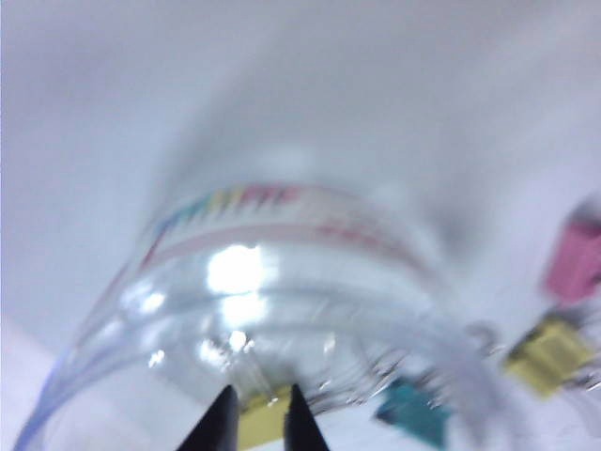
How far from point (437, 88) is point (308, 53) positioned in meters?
0.036

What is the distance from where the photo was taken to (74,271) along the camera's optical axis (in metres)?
0.132

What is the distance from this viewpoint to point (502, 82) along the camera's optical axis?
11.7cm

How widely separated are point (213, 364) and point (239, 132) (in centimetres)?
8.2

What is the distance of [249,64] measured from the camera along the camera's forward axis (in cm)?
11.1

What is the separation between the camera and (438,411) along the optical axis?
0.164 meters

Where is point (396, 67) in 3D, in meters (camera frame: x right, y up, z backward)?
(0.024, 0.042, -0.113)

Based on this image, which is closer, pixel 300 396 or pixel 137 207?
pixel 300 396

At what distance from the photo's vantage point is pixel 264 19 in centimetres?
10.7

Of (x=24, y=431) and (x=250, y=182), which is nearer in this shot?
(x=250, y=182)

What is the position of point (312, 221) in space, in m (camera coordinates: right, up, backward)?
(0.002, 0.001, -0.129)

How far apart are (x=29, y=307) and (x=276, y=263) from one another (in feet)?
0.262

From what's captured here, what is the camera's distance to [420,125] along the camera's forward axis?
12.0 centimetres

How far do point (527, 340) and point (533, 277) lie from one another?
0.084 ft

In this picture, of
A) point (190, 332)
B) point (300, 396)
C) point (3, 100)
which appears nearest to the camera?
point (300, 396)

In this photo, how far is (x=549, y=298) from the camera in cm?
14.6

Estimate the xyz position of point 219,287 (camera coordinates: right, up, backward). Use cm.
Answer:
(-2.8, -2.0, -13.6)

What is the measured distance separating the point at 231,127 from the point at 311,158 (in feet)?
0.078

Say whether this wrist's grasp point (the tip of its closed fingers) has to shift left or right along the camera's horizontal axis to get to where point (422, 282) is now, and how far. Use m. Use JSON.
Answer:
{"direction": "right", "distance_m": 0.047}

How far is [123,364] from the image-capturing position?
0.147 m

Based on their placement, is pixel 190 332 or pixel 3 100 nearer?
pixel 3 100

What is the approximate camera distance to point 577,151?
0.413 ft

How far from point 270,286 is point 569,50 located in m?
0.108

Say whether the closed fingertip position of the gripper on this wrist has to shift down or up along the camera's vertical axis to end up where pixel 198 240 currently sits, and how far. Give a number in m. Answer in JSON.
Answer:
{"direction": "up", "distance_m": 0.032}

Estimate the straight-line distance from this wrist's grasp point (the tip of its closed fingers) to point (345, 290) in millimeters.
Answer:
52

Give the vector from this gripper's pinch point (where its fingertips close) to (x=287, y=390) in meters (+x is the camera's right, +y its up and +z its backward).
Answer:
(0.002, -0.023, -0.060)

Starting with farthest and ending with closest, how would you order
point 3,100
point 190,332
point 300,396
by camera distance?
point 190,332 → point 3,100 → point 300,396
